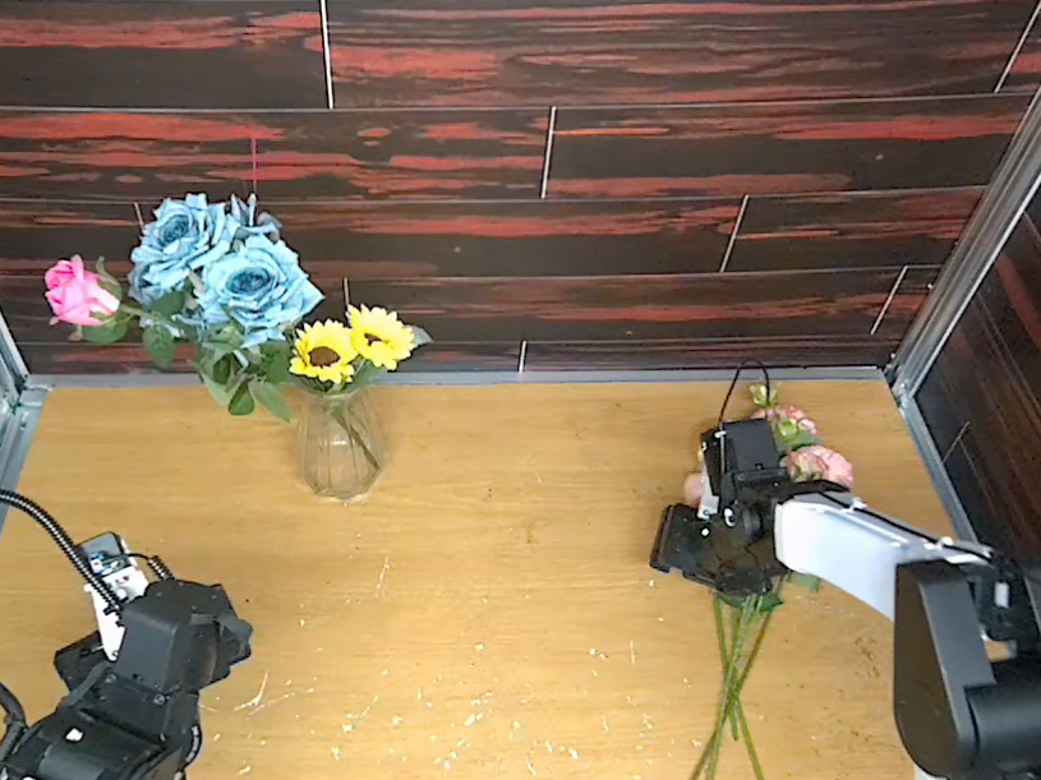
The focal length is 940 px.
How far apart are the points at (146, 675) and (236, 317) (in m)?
0.320
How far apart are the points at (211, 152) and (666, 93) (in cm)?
47.1
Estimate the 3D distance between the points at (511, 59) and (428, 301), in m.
0.320
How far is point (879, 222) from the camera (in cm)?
107.6
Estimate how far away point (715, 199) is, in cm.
103.1
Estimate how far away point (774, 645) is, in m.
0.990
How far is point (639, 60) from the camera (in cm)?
90.8
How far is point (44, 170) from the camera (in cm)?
100.5
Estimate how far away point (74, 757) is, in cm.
56.0
